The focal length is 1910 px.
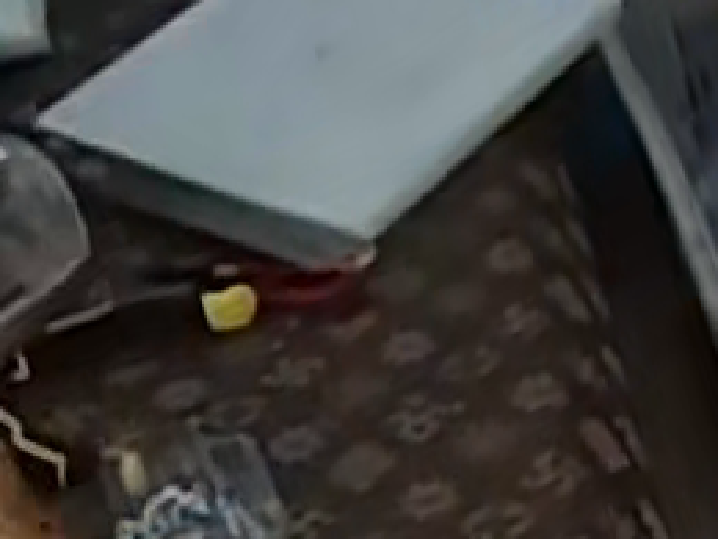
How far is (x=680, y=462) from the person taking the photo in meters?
1.545

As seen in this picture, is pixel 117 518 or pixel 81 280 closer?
pixel 117 518

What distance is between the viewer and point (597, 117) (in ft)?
4.880

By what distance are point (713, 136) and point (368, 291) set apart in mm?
1179

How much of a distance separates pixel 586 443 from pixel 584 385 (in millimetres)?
44

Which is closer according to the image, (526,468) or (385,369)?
(526,468)

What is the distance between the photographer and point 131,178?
0.906 m

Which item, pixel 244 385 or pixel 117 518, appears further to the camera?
pixel 244 385

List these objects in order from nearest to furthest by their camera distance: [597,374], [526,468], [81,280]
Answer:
[526,468], [597,374], [81,280]

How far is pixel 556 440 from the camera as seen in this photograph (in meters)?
0.707

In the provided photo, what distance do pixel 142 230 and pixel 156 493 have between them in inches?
7.28

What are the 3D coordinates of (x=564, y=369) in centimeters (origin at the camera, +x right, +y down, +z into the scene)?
(8.2, 4.0, 75.5)

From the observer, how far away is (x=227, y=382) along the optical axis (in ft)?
2.573

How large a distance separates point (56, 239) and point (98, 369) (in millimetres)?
104

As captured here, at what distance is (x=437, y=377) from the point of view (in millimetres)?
754

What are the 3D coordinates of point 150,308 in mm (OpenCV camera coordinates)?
(-90, 17, 835)

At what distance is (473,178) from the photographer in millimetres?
877

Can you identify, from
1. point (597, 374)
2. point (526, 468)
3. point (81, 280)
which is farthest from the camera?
point (81, 280)

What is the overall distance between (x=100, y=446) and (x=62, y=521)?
62 millimetres

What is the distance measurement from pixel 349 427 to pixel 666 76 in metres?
1.189

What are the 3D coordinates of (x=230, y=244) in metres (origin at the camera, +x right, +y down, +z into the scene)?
(-0.057, -0.011, 0.855)

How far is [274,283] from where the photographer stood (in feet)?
2.726

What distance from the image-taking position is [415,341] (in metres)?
0.772
